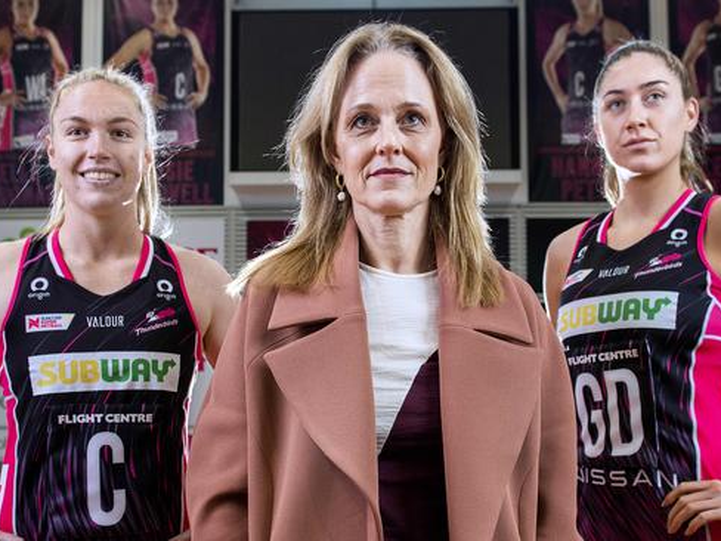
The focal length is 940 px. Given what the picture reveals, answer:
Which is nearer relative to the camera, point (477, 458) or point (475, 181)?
point (477, 458)

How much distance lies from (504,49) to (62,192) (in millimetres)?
7262

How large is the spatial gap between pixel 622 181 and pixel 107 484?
55.9 inches

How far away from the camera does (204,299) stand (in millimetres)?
2235

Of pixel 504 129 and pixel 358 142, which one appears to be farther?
pixel 504 129

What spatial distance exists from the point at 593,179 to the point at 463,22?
6.54 feet

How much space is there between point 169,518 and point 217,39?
7.96 m

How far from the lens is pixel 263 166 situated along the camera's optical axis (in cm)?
914

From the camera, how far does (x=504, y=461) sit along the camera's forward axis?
1431mm

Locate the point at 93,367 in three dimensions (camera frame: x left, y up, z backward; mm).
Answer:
(596, -217, -2117)

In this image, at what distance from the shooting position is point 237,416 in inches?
57.6

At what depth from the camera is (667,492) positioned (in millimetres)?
1995

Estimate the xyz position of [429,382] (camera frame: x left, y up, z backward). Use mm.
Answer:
(-110, -179, -1501)

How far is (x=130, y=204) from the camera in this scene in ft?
7.48

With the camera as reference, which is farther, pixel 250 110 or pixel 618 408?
pixel 250 110

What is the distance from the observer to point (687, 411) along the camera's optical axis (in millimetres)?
1988

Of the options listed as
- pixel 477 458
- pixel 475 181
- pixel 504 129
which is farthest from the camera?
pixel 504 129

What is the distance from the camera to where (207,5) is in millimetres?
9567

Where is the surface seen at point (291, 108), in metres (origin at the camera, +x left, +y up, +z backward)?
(0.66, 1.56, -9.04)

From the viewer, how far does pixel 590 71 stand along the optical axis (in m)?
9.26

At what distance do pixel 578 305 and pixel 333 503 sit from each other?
0.99 m

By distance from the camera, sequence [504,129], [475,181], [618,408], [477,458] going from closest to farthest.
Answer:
1. [477,458]
2. [475,181]
3. [618,408]
4. [504,129]

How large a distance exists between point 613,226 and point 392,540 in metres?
1.18
